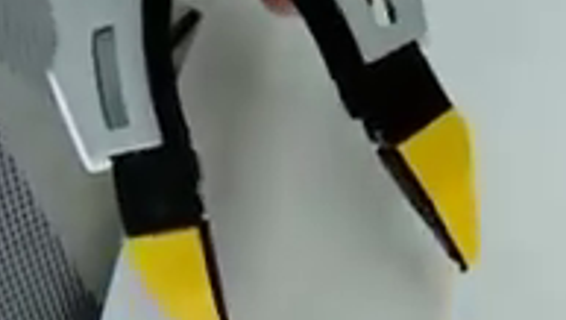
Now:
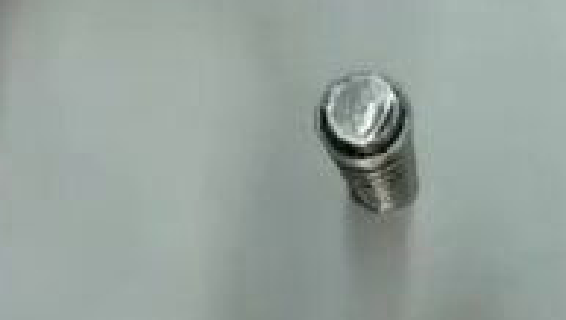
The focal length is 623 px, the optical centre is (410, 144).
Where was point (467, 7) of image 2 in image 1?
out of view
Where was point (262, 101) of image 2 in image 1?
[483, 313]
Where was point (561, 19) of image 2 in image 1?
out of view
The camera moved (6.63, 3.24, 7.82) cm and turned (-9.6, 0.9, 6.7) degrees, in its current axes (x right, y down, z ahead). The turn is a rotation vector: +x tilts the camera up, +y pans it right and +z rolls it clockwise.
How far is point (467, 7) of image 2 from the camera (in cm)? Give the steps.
In image 1: out of view, so can't triangulate
Depth by eye ≈ 16.2 cm
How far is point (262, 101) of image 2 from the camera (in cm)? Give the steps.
In image 1: (483, 313)
Lens distortion: small
Without the rotation = (483, 313) rotated by (9.6, -0.9, -6.7) degrees = (484, 196)
Disparity in x = 484 - 262 = 222 px
Pixels from centre = 484 - 410 = 74 px
Depth = (focal length × move right - pixels from centre × move ahead) / disparity = (623 × 6.63 - 74 × 7.82) / 222 = (4130.49 - 578.68) / 222 = 3551.81 / 222 = 16.0 cm
